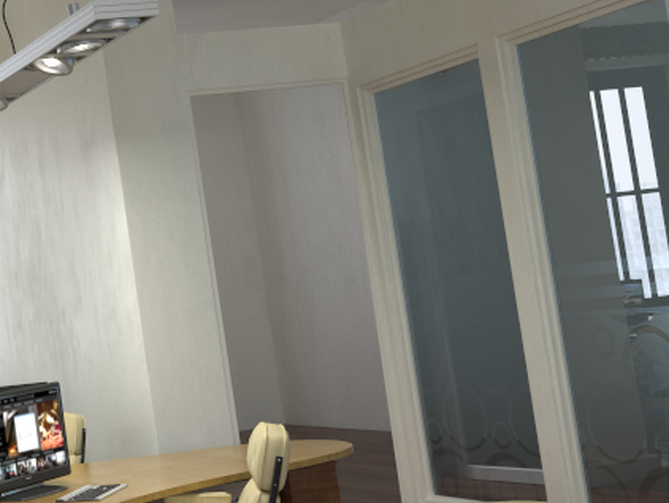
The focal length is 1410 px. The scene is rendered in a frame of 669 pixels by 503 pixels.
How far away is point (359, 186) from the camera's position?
1017 cm

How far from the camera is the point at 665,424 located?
8.24 metres

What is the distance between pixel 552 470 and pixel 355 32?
3.16 m

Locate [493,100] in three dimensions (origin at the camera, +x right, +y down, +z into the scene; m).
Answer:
(0.89, -0.89, 8.94)

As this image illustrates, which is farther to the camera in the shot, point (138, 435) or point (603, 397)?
point (138, 435)

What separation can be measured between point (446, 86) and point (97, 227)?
7.92 feet

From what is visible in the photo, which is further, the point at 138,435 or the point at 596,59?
the point at 138,435

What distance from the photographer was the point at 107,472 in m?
7.96

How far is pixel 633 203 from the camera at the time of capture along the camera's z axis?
8228 millimetres

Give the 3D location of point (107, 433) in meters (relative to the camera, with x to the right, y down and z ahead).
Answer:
(-1.55, 1.29, 9.94)

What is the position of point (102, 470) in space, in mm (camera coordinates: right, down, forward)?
(-1284, 1255, 8052)

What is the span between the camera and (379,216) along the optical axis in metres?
10.1

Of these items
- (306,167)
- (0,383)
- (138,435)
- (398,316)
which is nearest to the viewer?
(138,435)

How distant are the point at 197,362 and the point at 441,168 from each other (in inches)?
77.7

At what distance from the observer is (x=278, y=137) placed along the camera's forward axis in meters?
16.9

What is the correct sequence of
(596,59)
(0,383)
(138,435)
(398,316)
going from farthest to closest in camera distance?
(0,383), (398,316), (138,435), (596,59)

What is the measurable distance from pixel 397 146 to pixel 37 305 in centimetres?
303

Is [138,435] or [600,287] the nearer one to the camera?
[600,287]

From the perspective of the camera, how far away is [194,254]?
9473mm

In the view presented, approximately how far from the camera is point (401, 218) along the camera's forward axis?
393 inches

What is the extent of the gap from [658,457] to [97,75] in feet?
13.2

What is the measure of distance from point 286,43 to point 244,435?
299 inches

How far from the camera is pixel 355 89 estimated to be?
10127 mm
